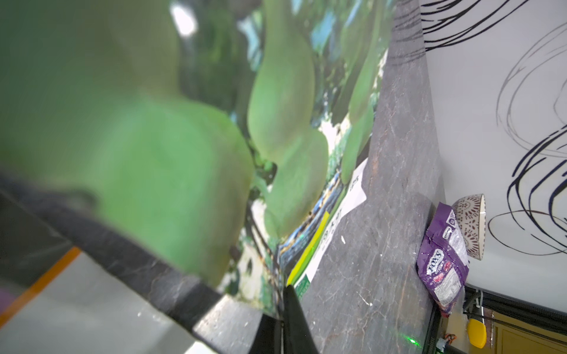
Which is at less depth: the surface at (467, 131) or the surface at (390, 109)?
surface at (390, 109)
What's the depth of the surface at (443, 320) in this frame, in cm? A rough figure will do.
38
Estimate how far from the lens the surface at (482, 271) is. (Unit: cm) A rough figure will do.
54
